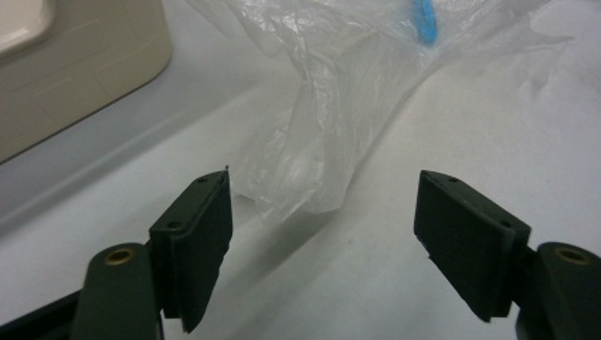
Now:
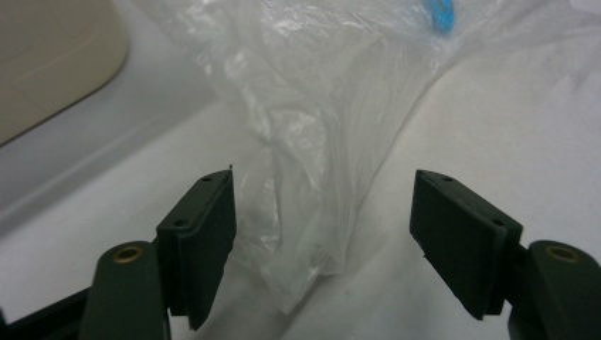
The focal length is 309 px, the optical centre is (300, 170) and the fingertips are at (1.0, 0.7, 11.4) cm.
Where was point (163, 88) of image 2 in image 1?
[199, 84]
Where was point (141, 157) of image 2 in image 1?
[180, 138]
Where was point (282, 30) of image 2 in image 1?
[300, 26]
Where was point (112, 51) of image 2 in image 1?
[162, 53]
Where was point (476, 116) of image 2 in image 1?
[456, 110]
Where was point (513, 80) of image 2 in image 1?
[486, 82]
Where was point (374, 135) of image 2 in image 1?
[371, 120]
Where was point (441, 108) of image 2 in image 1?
[426, 102]
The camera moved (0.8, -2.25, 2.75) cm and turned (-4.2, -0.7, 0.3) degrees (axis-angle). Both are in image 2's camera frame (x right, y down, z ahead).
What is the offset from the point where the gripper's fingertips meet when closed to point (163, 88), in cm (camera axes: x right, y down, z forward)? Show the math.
Match in image 1: (199, 84)
Lens distortion: small
With the camera's turn undone = (199, 84) rotated by (4.2, 0.7, -0.3) degrees = (200, 60)
Disparity in x = 200 - 163 = 37 px
Pixels from centre = 200 - 300 = -100 px
Depth = (focal length * move right - pixels from centre * move ahead) / disparity = (309 * 0.8 - (-100) * 2.75) / 37 = (247.2 - (-275)) / 37 = 522.2 / 37 = 14.1 cm
Right of the camera = (x - centre x) * depth / focal length = (163 - 300) * 14.1 / 309 = -6.3 cm
Down from the camera = (y - centre y) * depth / focal length = (88 - 170) * 14.1 / 309 = -3.7 cm
Offset = (right, down, depth) - fingertips = (-6.3, -3.7, 14.1) - (1.0, 0.7, 11.4) = (-7.3, -4.4, 2.7) cm
Between the fingers? no
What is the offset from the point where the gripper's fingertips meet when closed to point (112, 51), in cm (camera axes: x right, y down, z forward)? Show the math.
Match in image 1: (162, 53)
Lens distortion: small
With the camera's turn undone = (162, 53) rotated by (4.2, 0.7, -0.3) degrees = (162, 28)
Disparity in x = 162 - 112 = 50 px
Pixels from centre = 162 - 300 = -138 px
Depth = (focal length * move right - pixels from centre * move ahead) / disparity = (309 * 0.8 - (-138) * 2.75) / 50 = (247.2 - (-379.5)) / 50 = 626.7 / 50 = 12.5 cm
Right of the camera = (x - centre x) * depth / focal length = (112 - 300) * 12.5 / 309 = -7.6 cm
Down from the camera = (y - centre y) * depth / focal length = (51 - 170) * 12.5 / 309 = -4.8 cm
Offset = (right, down, depth) - fingertips = (-7.6, -4.8, 12.5) - (1.0, 0.7, 11.4) = (-8.6, -5.5, 1.1) cm
Between the fingers? no
